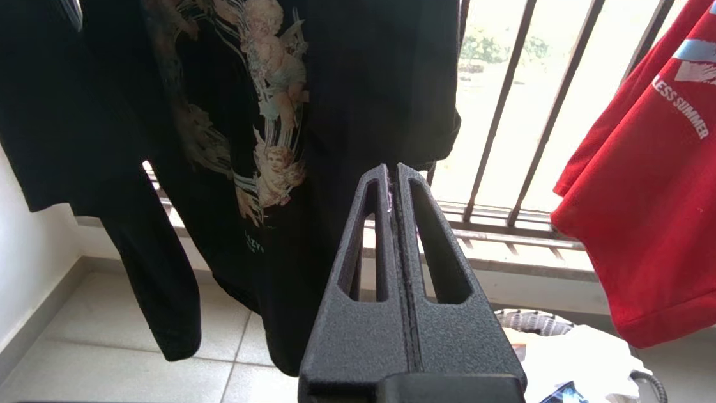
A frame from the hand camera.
(1) How far back from the lens is the spot at <246, 386>? Round it.
Solution: The z-distance from the camera to the spot at <246, 386> is 4 ft.
(2) Checking: how far is the spot at <518, 240> from my camera right now? Round it.
Solution: From the viewpoint of this photo, the spot at <518, 240> is 4 ft away.
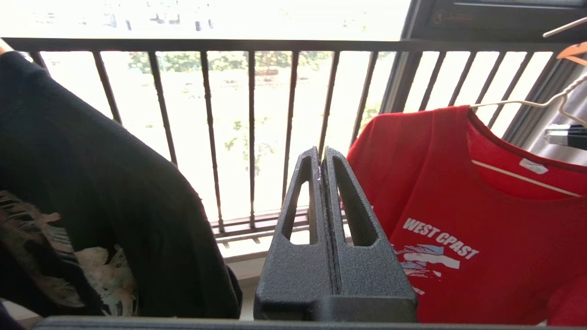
(3) How far back from the lens is the spot at <285, 160>? Round it.
Solution: The z-distance from the camera to the spot at <285, 160> is 4 ft.
(4) Checking: how far is the spot at <267, 229> from my camera right now? Round it.
Solution: From the viewpoint of this photo, the spot at <267, 229> is 4 ft away.
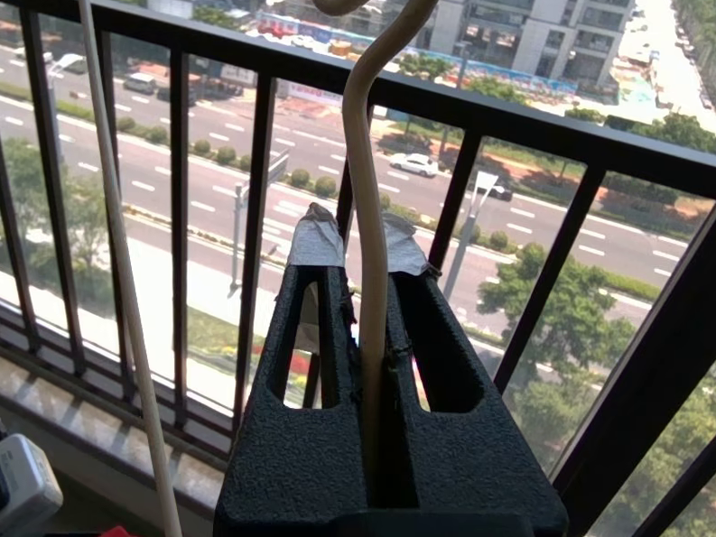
(5) How far back from the lens is the spot at <430, 224>? Round it.
Solution: The z-distance from the camera to the spot at <430, 224> is 3 ft.
(6) Checking: how far is the spot at <45, 353> from my camera right now? Round it.
Solution: From the viewpoint of this photo, the spot at <45, 353> is 4 ft away.
